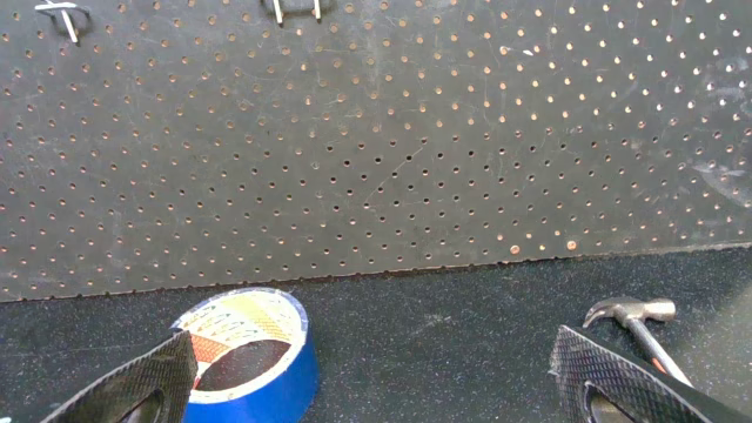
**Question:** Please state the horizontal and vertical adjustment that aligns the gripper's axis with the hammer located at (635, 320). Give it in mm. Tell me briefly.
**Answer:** The gripper should go 183 mm right and 121 mm down.

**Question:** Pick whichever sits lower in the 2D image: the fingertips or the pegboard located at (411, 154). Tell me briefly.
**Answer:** In the 2D image, the fingertips appear lower than the pegboard located at (411, 154).

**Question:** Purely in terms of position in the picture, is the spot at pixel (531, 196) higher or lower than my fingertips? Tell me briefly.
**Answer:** The spot at pixel (531, 196) is higher in the picture.

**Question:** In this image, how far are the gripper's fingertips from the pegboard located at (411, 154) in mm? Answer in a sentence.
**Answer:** The Euclidean distance from the gripper fingertips to the pegboard located at (411, 154) is 233 mm.

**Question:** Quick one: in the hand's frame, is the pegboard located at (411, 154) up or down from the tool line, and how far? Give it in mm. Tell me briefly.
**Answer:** Go 32 mm down.

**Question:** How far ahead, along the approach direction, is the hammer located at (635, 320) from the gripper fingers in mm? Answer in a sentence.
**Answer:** The approach-axis offset between the TCP and the hammer located at (635, 320) is 134 mm.

